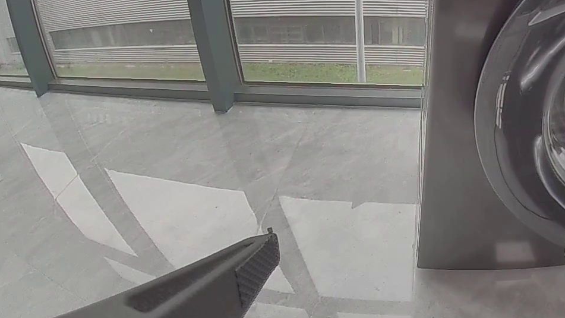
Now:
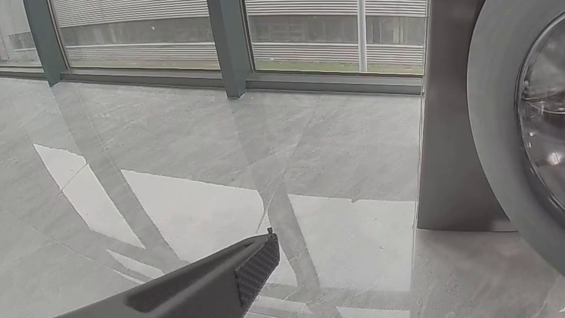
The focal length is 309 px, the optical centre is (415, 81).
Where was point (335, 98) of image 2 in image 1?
[329, 112]
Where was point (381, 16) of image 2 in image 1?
[379, 17]
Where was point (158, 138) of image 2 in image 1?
[141, 158]
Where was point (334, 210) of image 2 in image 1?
[326, 244]
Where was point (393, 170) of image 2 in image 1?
[390, 197]
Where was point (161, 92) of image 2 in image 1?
[148, 105]
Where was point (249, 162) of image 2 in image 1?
[235, 187]
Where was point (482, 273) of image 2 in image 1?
[490, 316]
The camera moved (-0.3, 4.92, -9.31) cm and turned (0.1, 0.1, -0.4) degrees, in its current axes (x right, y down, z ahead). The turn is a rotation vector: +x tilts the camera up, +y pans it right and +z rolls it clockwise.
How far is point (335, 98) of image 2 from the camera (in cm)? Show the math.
In image 1: (329, 112)
Lens distortion: small
With the camera's turn undone = (329, 112) rotated by (-0.1, -0.1, 0.4) degrees = (328, 112)
Shift in y = 112 − 98 = 14 px
Pixels from centre = 112 − 81 = 31 px
Depth = (focal length × move down − pixels from centre × move ahead) / shift = (309 × 4.92 − 31 × (-9.31)) / 14 = (1520.28 − (-288.61)) / 14 = 1808.89 / 14 = 129.2 cm
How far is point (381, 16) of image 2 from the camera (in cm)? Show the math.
In image 1: (379, 17)
Lens distortion: small
With the camera's turn undone = (379, 17) rotated by (-0.1, -0.1, 0.4) degrees = (379, 17)
Shift in x = 379 − 381 = -2 px, too small to triangulate
Depth ≈ 124.5 cm
